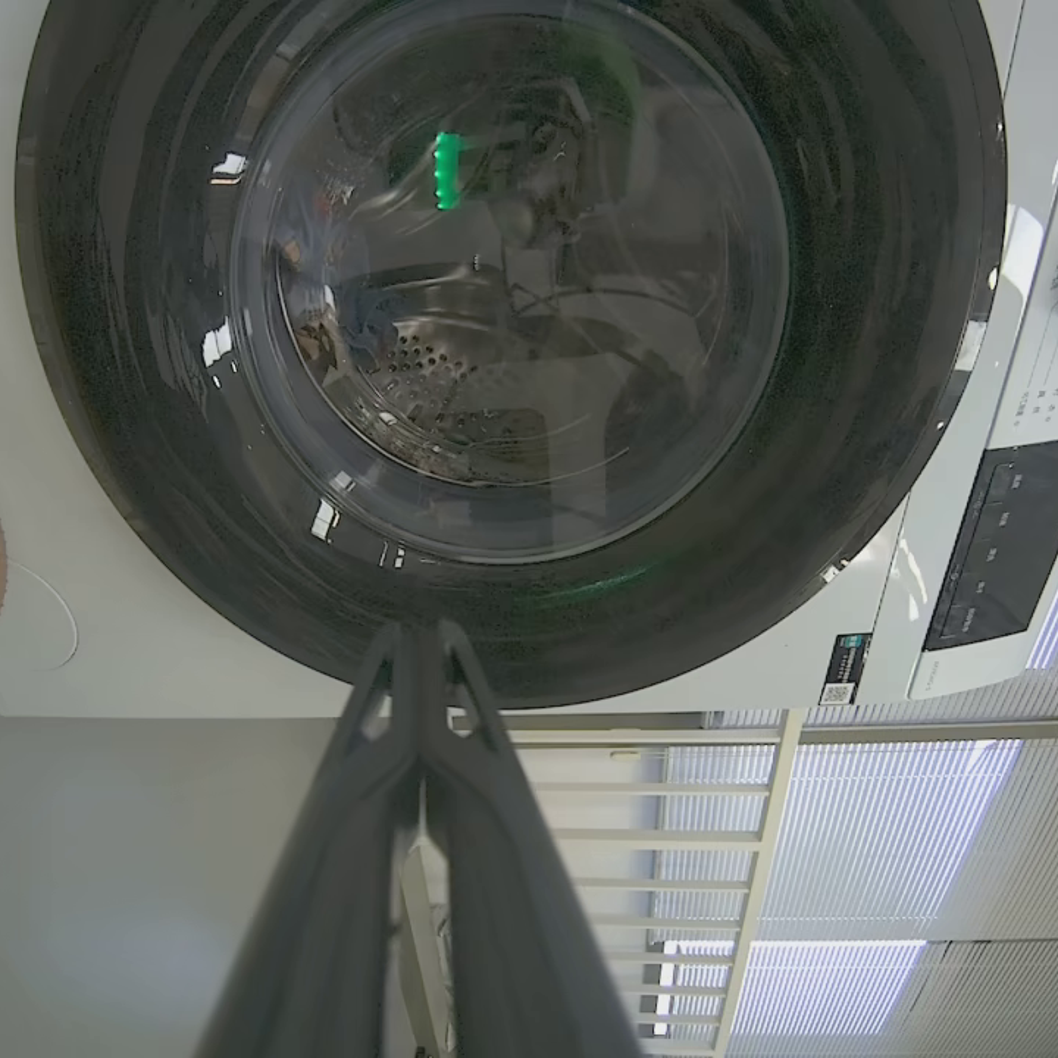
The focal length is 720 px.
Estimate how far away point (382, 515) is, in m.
0.45
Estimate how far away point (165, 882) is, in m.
0.87
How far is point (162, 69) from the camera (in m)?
0.30
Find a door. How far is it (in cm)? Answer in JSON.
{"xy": [160, 440], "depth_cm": 38.5}
